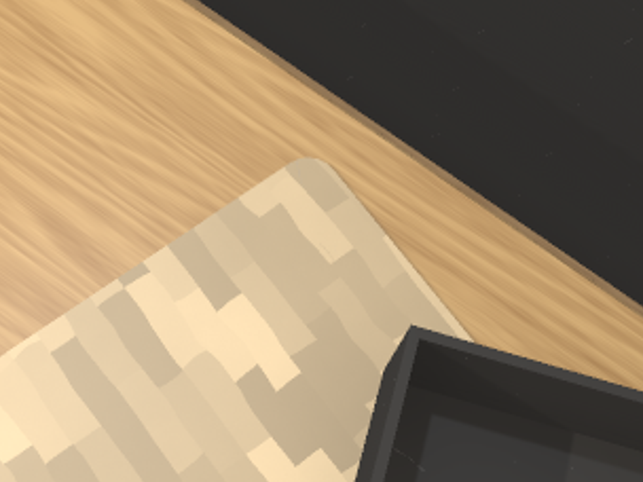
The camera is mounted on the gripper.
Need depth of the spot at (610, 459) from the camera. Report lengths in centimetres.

Approx. 42.0 cm.

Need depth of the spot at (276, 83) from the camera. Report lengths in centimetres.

Approx. 46.4 cm.

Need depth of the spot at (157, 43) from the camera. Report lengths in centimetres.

Approx. 46.6 cm.

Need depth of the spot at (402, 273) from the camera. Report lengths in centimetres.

Approx. 44.0 cm.

